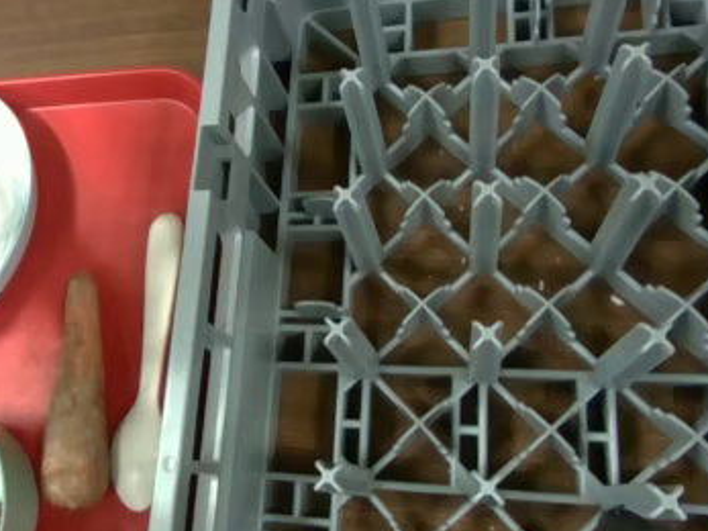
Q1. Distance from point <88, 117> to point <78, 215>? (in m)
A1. It's about 0.067 m.

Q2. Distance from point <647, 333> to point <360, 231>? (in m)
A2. It's about 0.114 m.

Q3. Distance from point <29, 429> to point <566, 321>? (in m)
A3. It's about 0.280 m.

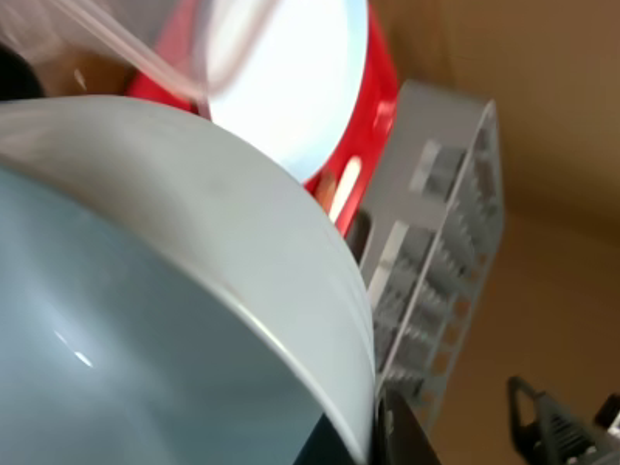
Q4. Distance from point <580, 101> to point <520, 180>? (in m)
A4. It's about 0.299 m.

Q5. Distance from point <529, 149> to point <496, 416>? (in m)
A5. It's about 0.511 m.

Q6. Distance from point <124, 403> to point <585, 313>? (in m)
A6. It's about 0.999 m.

